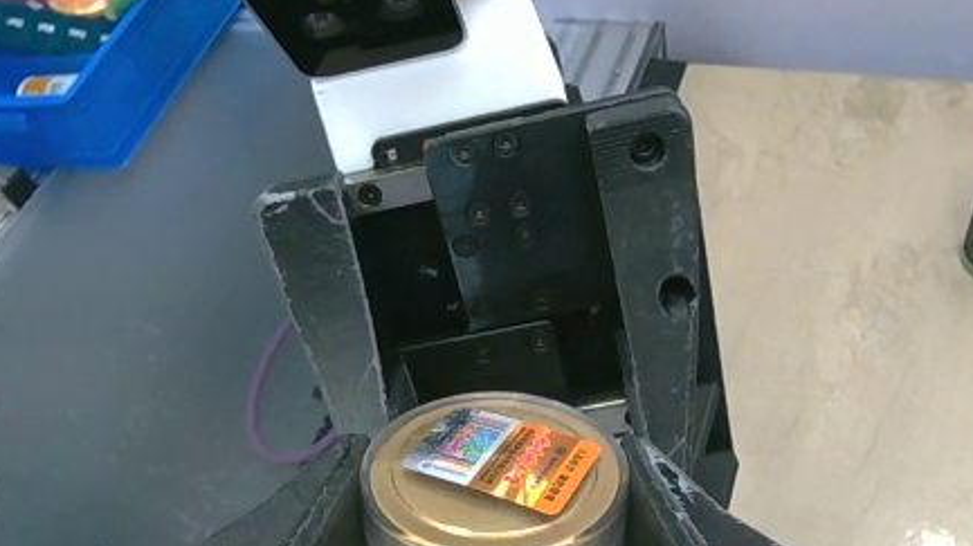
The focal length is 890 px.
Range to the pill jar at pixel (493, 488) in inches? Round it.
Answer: The camera sees the pill jar at pixel (493, 488) at a depth of 5 in.
